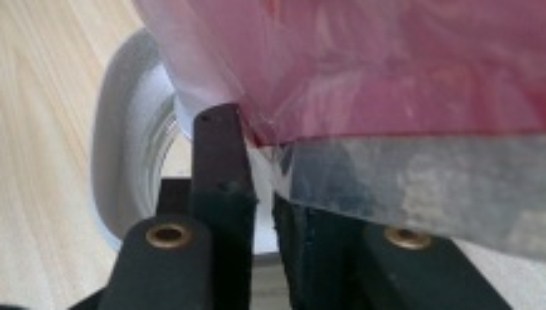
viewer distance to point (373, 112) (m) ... 0.072
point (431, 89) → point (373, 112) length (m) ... 0.010
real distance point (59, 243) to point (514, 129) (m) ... 0.217
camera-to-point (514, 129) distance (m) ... 0.057
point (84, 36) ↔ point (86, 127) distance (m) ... 0.063
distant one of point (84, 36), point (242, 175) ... point (84, 36)
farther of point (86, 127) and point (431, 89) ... point (86, 127)
